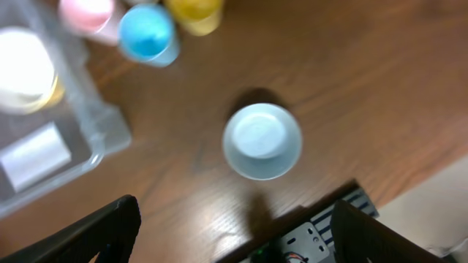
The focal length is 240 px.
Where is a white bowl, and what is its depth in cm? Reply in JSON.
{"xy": [262, 138], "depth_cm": 41.4}
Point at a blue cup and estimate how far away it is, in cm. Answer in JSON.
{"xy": [150, 46], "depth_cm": 38.8}
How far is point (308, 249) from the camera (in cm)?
40.1
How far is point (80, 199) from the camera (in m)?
0.431
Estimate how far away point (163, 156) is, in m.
0.423
